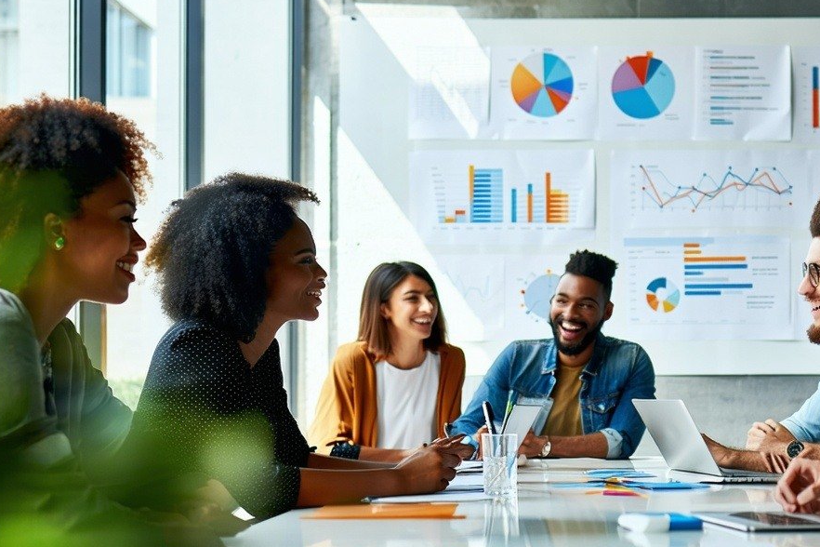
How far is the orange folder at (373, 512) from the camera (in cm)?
201.0
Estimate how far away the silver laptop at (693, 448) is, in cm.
283.4
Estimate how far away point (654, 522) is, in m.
1.76
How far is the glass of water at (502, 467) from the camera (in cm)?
222.7
